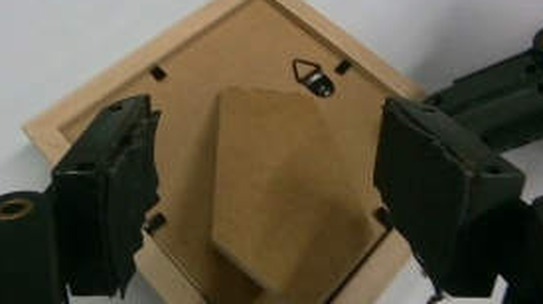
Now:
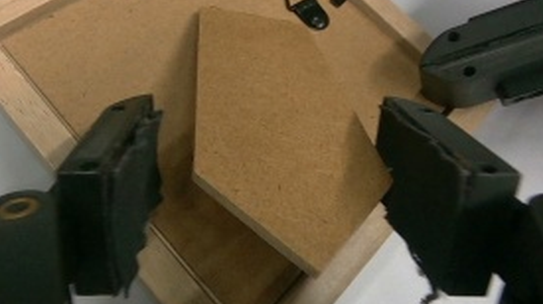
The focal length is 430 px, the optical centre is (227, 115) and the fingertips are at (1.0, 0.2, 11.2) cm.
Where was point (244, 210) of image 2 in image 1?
[249, 267]
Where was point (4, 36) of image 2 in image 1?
[69, 129]
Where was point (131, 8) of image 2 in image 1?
[165, 96]
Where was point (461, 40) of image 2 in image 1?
[443, 103]
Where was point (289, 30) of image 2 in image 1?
[297, 102]
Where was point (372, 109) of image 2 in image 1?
[365, 170]
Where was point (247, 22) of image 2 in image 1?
[261, 99]
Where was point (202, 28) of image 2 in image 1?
[222, 109]
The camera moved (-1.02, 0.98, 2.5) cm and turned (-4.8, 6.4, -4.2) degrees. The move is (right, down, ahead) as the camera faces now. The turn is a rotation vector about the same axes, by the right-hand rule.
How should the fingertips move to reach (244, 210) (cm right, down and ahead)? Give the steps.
Match in image 1: (249, 267)
Lens distortion: small
With the camera's turn undone = (249, 267) rotated by (4.8, -6.4, 4.2) degrees = (191, 227)
Disparity in x = 191 - 244 = -53 px
Pixels from centre = 191 - 227 = -36 px
Depth = (focal length × move right - pixels from centre × move ahead) / disparity = (430 × (-1.02) - (-36) × 2.5) / (-53) = (-438.6 - (-90)) / (-53) = -348.6 / (-53) = 6.6 cm
Right of the camera = (x - centre x) × depth / focal length = (244 - 227) × 6.6 / 430 = 0.3 cm
Down from the camera = (y - centre y) × depth / focal length = (210 - 115) × 6.6 / 430 = 1.5 cm
From the fingertips = (right, down, depth) - fingertips = (0.3, 1.5, 6.6) - (1.0, 0.2, 11.2) = (-0.7, 1.3, -4.6) cm
Would closing now pinch that exact spot? maybe
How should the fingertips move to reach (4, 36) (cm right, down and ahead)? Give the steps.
Match in image 1: (69, 129)
Lens distortion: small
With the camera's turn undone = (69, 129) rotated by (4.8, -6.4, 4.2) degrees = (12, 79)
Disparity in y = 79 - 36 = 43 px
Pixels from centre = 79 - 115 = -36 px
Depth = (focal length × move down - pixels from centre × move ahead) / disparity = (430 × 0.98 - (-36) × 2.5) / 43 = (421.4 - (-90)) / 43 = 511.4 / 43 = 11.9 cm
Right of the camera = (x - centre x) × depth / focal length = (4 - 227) × 11.9 / 430 = -6.2 cm
Down from the camera = (y - centre y) × depth / focal length = (36 - 115) × 11.9 / 430 = -2.2 cm
From the fingertips = (right, down, depth) - fingertips = (-6.2, -2.2, 11.9) - (1.0, 0.2, 11.2) = (-7.2, -2.4, 0.7) cm
Would closing now pinch that exact spot? no
